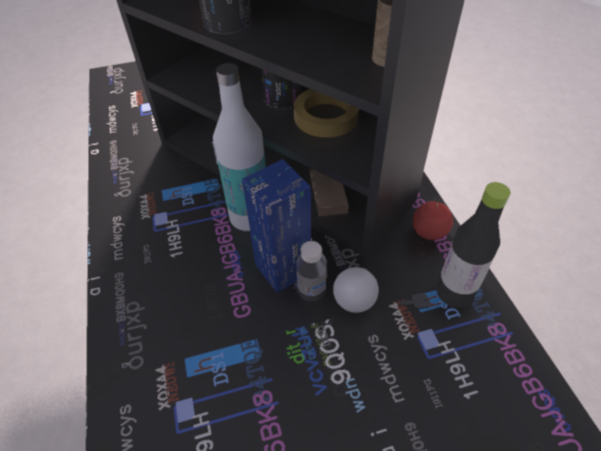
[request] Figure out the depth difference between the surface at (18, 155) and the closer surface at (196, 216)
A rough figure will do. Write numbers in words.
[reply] One hundred fifty-two centimetres
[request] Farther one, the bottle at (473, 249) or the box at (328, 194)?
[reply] The box
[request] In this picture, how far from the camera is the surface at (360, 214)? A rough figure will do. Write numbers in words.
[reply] Eighty-five centimetres
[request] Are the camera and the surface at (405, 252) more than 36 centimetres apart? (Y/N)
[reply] Y
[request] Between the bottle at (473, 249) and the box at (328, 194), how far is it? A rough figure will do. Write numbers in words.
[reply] Thirty centimetres
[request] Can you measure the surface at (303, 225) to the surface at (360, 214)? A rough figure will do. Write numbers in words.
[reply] Twenty centimetres
